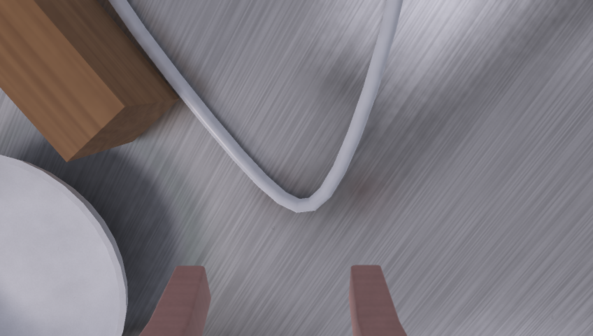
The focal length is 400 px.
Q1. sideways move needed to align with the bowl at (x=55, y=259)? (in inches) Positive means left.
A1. 4.6

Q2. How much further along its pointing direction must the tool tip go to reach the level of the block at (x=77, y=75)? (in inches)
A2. 1.6

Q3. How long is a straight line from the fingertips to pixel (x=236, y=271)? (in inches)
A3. 2.8

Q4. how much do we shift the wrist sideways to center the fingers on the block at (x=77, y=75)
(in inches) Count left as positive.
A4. 2.7

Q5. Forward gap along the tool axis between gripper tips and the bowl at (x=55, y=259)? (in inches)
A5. 2.2

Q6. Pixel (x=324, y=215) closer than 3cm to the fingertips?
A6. no

